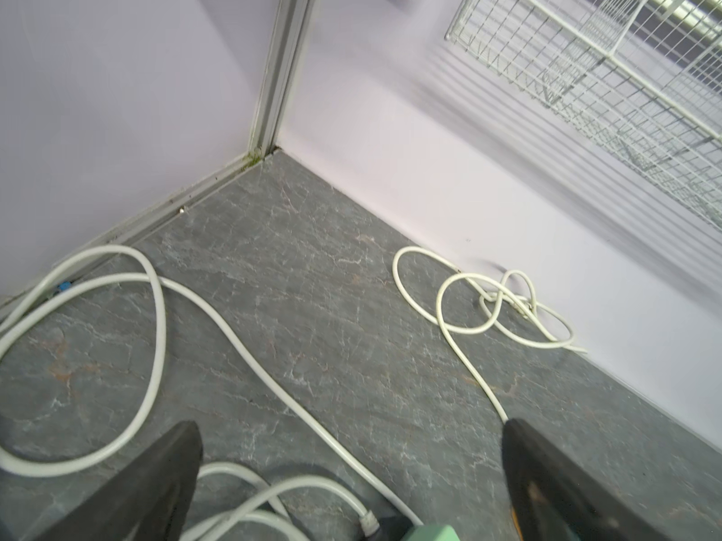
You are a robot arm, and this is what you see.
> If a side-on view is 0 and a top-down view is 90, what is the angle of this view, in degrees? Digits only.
42
